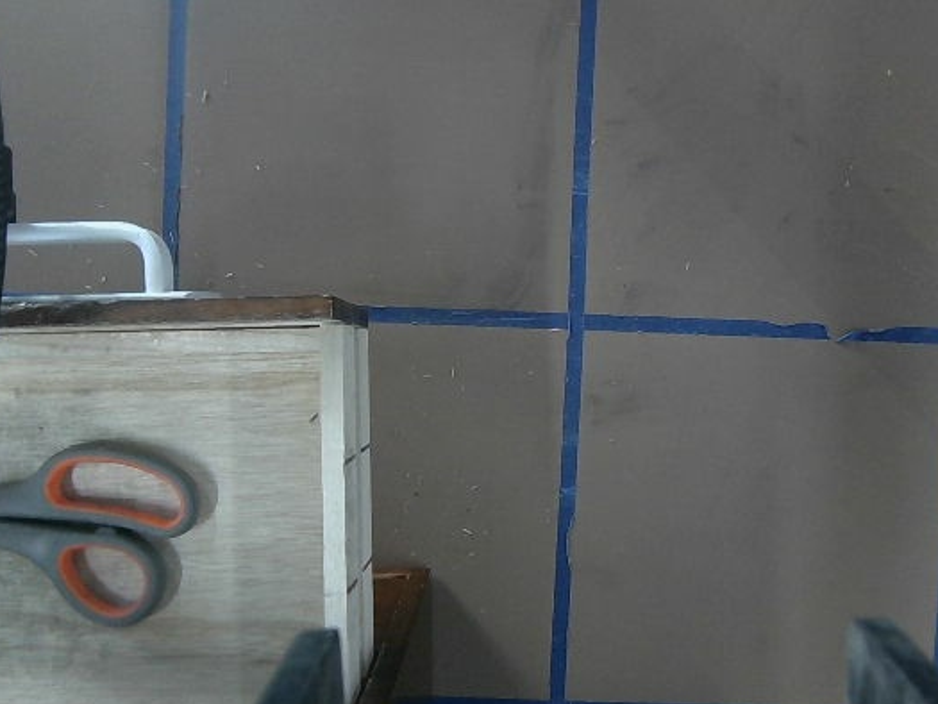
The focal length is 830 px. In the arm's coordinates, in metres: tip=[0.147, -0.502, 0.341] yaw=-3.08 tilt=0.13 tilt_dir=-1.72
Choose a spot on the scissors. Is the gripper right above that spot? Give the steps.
Scissors: at (36, 519)
Going straight down, the gripper lands at: (538, 449)
Error right in the image ≈ -0.226 m
Error up in the image ≈ -0.012 m
Image right, in the arm's axes = (cos(yaw), sin(yaw)) = (cos(-3.08), sin(-3.08)) = (-0.998, -0.062)
Image up, in the arm's axes = (-sin(yaw), cos(yaw)) = (0.062, -0.998)
Move = error right × image right + error up × image up = -0.226 × (-0.998, -0.062) + (-0.012) × (0.062, -0.998) = (0.225, 0.026) m
Goal = tip + move = (0.147, -0.502) + (0.225, 0.026) = (0.372, -0.476) m
Length of the move = √(0.225² + 0.026²) = 0.226 m
Lined up (within 0.02 m)? 0.226 ≥ 0.02, so no
